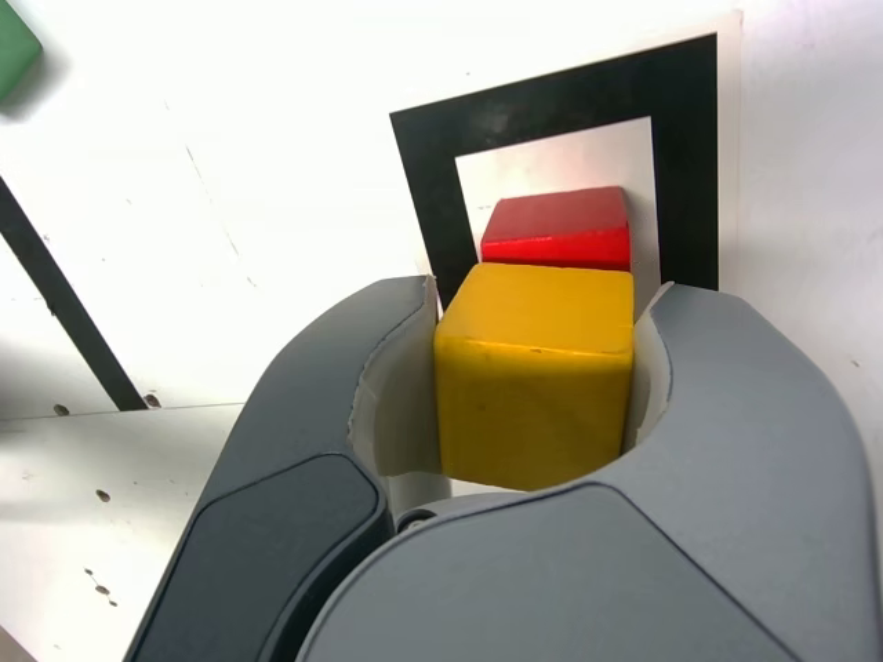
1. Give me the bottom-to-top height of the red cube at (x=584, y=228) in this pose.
Approx. 1.8 inches
